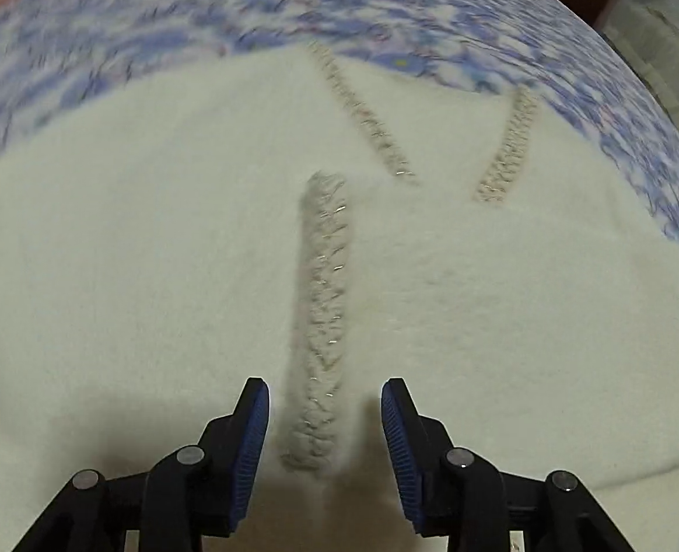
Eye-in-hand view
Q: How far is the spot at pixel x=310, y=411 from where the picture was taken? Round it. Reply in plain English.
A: From the viewpoint of this photo, the spot at pixel x=310, y=411 is 5 in away.
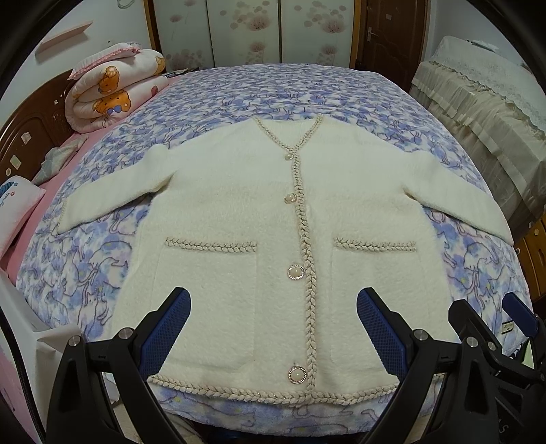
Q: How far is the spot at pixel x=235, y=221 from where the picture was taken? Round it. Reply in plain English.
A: From the viewpoint of this photo, the spot at pixel x=235, y=221 is 13 in away.
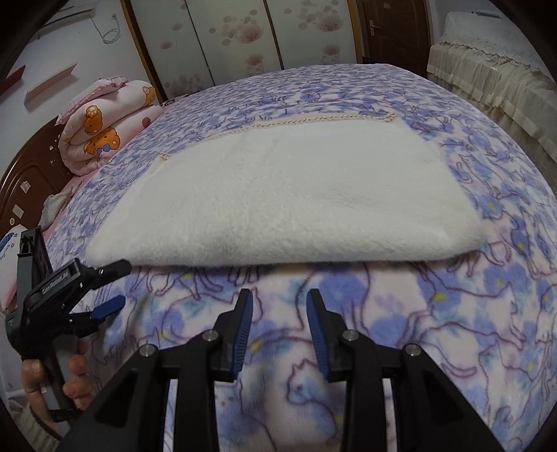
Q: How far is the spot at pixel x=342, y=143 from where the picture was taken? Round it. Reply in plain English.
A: From the viewpoint of this photo, the spot at pixel x=342, y=143 is 11 in away.
